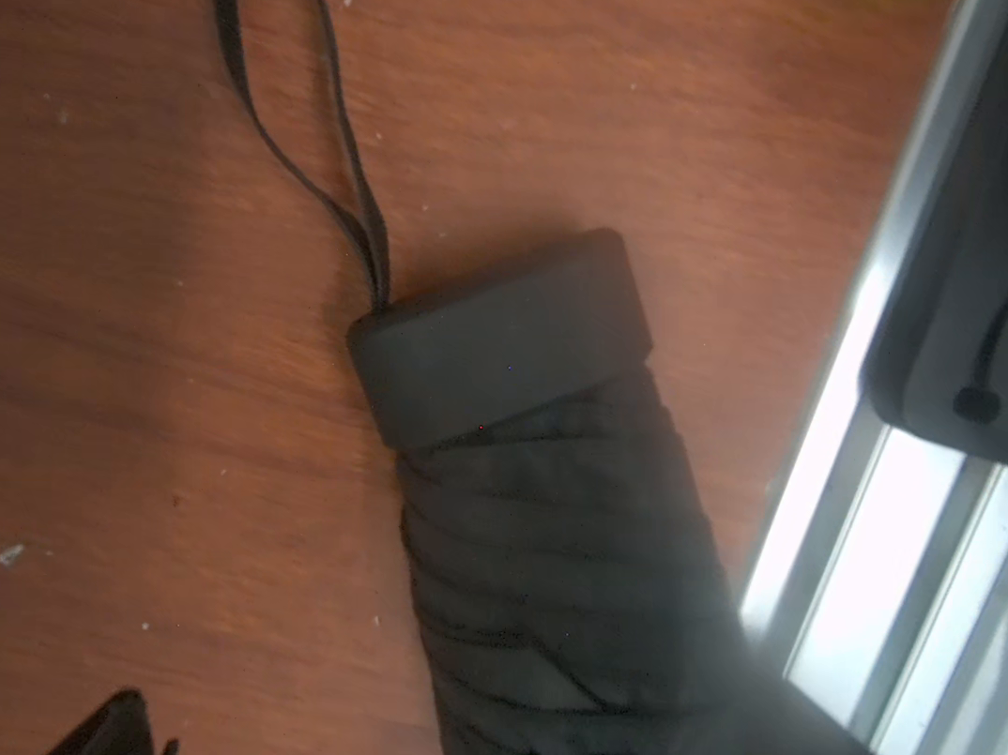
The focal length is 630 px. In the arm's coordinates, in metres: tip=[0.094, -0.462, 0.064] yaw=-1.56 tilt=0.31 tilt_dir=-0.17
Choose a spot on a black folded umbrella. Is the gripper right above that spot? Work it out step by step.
Black folded umbrella: at (555, 546)
Going straight down, the gripper lands at: (452, 611)
Offset right in the picture ≈ 0.019 m
Offset up in the picture ≈ 0.012 m
Picture right, in the arm's axes = (cos(yaw), sin(yaw)) = (cos(-1.56), sin(-1.56)) = (0.011, -1.000)
Picture up, in the arm's axes = (-sin(yaw), cos(yaw)) = (1.000, 0.011)
Move = offset right · picture right + offset up · picture up = 0.019 · (0.011, -1.000) + 0.012 · (1.000, 0.011) = (0.012, -0.019) m
Target = tip + move = (0.094, -0.462) + (0.012, -0.019) = (0.106, -0.481) m
Length of the move = √(0.012² + (-0.019)²) = 0.022 m
Lined up (within 0.02 m)? 0.022 ≥ 0.02, so no
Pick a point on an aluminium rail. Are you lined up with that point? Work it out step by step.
Aluminium rail: at (828, 546)
Going straight down, the gripper lands at: (452, 611)
Offset right in the picture ≈ 0.090 m
Offset up in the picture ≈ -0.003 m
Picture right, in the arm's axes = (cos(yaw), sin(yaw)) = (cos(-1.56), sin(-1.56)) = (0.011, -1.000)
Picture up, in the arm's axes = (-sin(yaw), cos(yaw)) = (1.000, 0.011)
Move = offset right · picture right + offset up · picture up = 0.090 · (0.011, -1.000) + (-0.003) · (1.000, 0.011) = (-0.002, -0.090) m
Target = tip + move = (0.094, -0.462) + (-0.002, -0.090) = (0.092, -0.552) m
Length of the move = √((-0.002)² + (-0.090)²) = 0.090 m
Lined up (within 0.02 m)? 0.090 ≥ 0.02, so no
